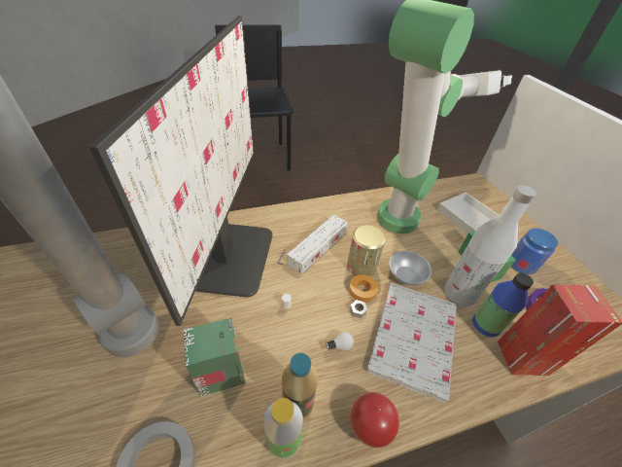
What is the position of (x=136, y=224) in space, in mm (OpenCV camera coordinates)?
(-201, -11, 375)

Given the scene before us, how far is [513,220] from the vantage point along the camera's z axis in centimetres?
58.4

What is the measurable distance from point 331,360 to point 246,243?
0.360 meters

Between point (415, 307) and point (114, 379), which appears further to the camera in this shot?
point (415, 307)

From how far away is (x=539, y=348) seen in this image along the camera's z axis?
1.848 feet

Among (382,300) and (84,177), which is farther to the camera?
(84,177)

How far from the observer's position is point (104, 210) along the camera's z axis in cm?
203.2

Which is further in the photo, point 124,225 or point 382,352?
point 124,225

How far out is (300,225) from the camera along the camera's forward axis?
0.905 metres

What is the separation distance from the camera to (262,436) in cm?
54.1

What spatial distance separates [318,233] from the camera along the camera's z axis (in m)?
0.834

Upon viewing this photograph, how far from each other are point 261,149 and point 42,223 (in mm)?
2356

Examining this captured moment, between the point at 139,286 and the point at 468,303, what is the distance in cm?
74.5

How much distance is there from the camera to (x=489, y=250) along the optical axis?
0.619 metres

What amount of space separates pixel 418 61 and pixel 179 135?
1.320 feet

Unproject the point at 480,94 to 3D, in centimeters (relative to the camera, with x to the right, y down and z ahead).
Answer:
(45.4, -37.1, 87.1)

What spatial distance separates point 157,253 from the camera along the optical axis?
1.410 ft
